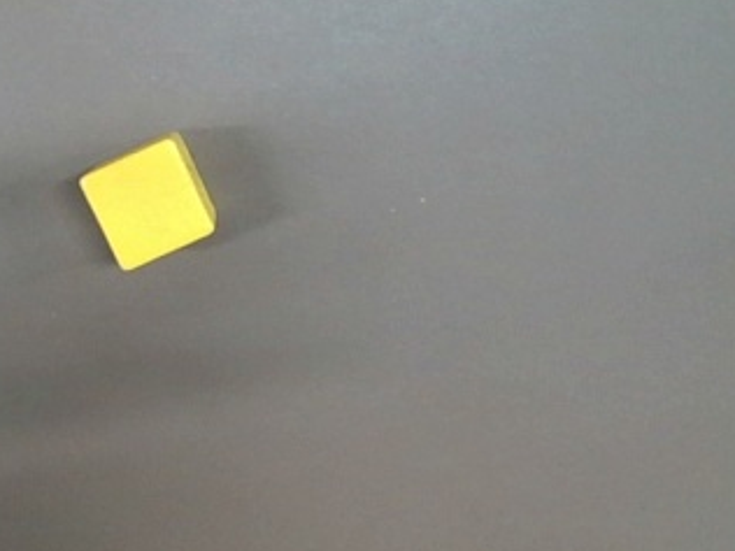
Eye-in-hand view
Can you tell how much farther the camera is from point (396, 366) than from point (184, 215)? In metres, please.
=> approx. 0.075 metres
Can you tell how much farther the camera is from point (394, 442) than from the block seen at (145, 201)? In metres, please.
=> approx. 0.090 metres
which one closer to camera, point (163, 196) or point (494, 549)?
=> point (163, 196)
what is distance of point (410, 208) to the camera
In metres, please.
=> approx. 0.487 metres
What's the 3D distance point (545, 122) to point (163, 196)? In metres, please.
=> approx. 0.200 metres
